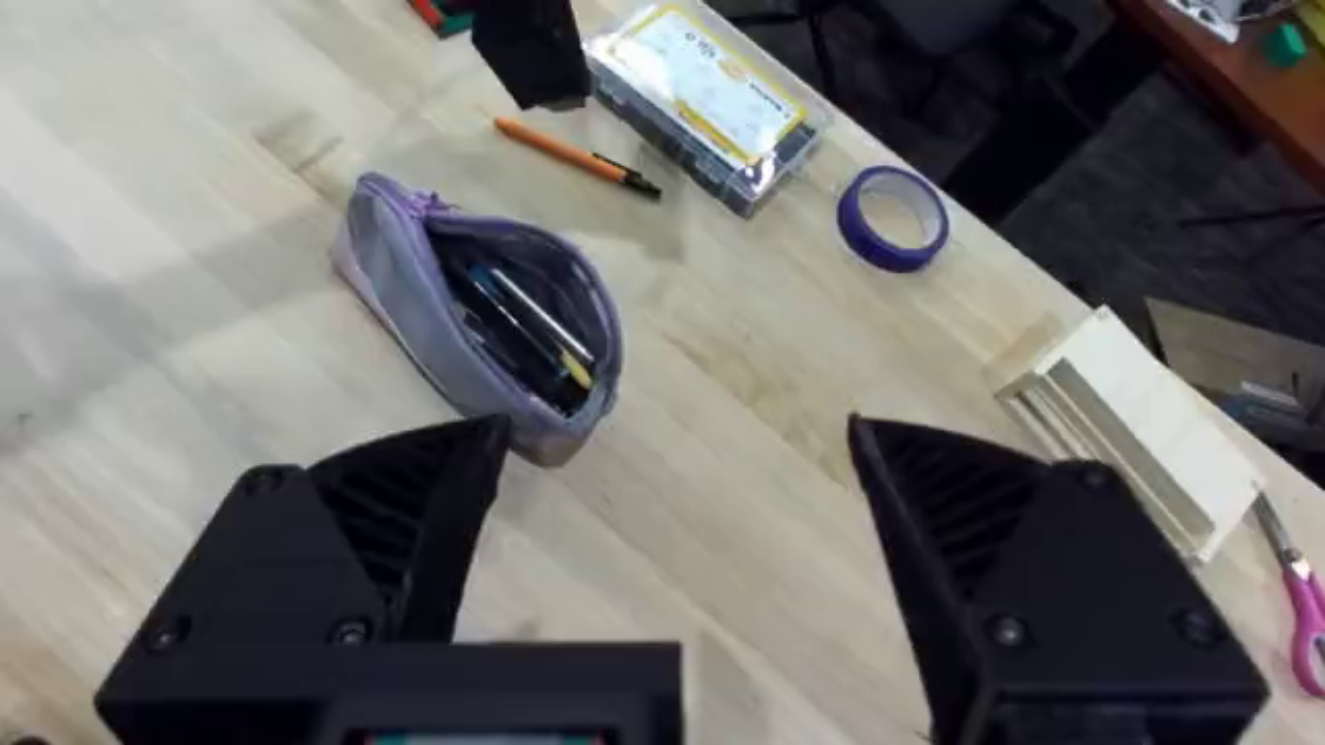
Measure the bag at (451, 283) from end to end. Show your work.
True span ≈ 20.8 cm
Edges: (348, 211), (614, 397)
Apparent span = √((614 - 348)² + (397 - 211)²) = 325 px
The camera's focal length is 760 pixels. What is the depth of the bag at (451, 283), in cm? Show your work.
Depth = focal length · true span / apparent span = 760 · 20.8 / 325 = 48.6 cm
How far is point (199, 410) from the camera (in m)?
0.465
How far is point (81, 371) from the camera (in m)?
0.457
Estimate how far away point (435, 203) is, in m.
0.468
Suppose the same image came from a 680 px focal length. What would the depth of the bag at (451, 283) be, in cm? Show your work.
Depth = focal length · true span / apparent span = 680 · 20.8 / 325 = 43.5 cm
